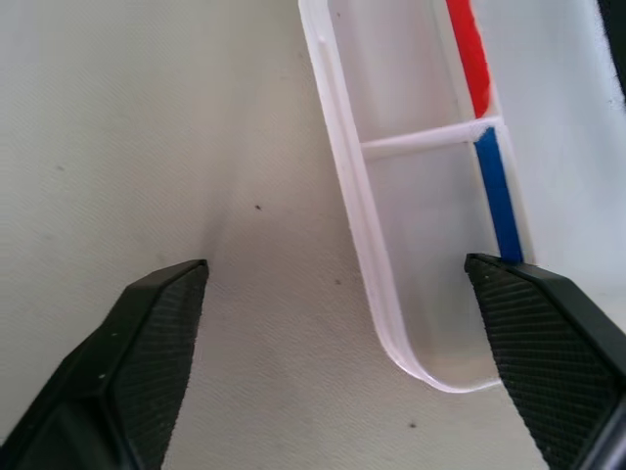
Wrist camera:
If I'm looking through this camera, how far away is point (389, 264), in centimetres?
10.3
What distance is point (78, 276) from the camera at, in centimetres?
10.1
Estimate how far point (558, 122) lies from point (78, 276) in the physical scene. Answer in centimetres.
13.8
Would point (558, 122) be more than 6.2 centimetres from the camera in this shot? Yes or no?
Yes.
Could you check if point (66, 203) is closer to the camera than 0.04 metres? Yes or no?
No.
